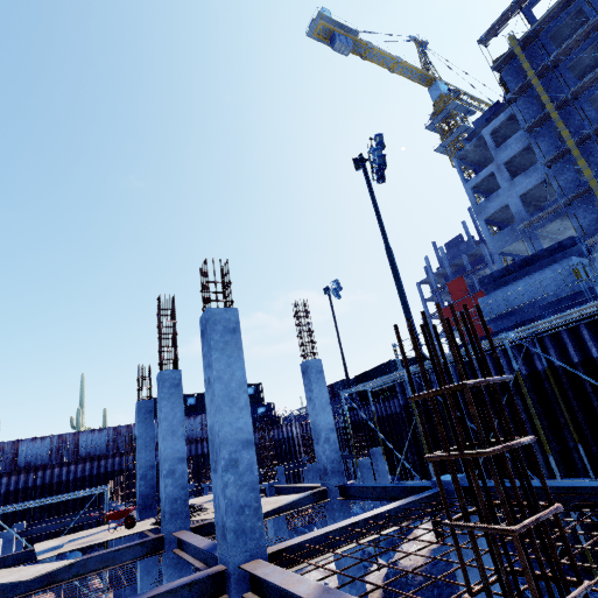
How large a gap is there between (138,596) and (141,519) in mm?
9750

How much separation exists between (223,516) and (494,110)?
54416mm

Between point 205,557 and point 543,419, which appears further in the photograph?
point 543,419

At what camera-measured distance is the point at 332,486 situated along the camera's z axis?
39.9ft

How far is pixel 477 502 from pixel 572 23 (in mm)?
46369

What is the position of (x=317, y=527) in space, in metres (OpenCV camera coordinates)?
(1.13, 13.09, 21.85)

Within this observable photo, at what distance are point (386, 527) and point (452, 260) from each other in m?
74.0

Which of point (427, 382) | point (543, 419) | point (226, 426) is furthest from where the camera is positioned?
point (543, 419)

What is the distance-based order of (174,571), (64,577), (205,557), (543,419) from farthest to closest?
1. (543,419)
2. (174,571)
3. (64,577)
4. (205,557)

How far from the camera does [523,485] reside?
2.45 meters

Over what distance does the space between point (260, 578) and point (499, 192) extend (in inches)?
1585

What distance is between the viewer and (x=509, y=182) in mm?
35516

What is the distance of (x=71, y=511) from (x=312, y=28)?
190ft

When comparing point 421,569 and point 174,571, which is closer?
point 174,571

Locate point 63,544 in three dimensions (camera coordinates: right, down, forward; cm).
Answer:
(-691, 724, 1153)

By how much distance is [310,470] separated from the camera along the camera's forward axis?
74.2 ft

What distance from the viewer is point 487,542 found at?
2.51 metres

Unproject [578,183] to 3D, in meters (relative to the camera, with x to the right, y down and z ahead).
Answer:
(23.57, -9.72, 30.17)

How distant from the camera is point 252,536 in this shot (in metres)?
5.98

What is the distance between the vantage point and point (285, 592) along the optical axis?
4.77m

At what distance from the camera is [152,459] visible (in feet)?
47.8

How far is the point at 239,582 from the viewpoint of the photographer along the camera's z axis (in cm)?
567

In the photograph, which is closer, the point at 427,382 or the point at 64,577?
the point at 427,382
